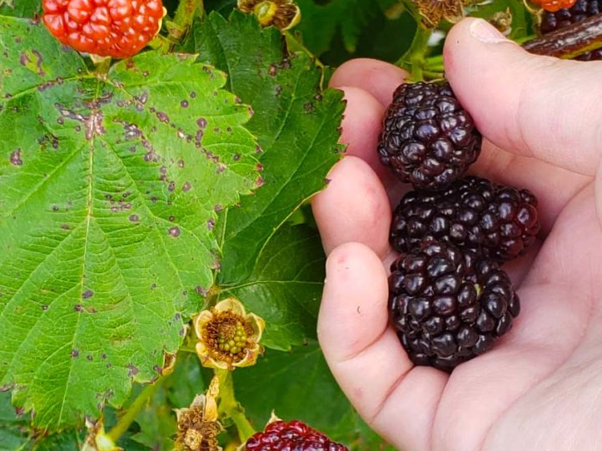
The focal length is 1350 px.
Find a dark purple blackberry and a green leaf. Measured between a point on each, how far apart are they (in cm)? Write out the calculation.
Dark purple blackberry: pixel (469, 219), depth ≈ 25.7 cm
Green leaf: pixel (77, 205), depth ≈ 22.1 cm
Gap in the image plane ≈ 6.9 cm
Depth gap = 25.7 − 22.1 = 3.6 cm
Distance = √(gap in the image plane² + depth gap²) = √(6.9² + 3.6²) = 7.8 cm
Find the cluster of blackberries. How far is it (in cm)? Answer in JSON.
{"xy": [450, 230], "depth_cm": 25.9}
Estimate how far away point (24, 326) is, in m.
0.222
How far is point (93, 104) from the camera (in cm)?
22.2
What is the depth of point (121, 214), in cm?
22.2
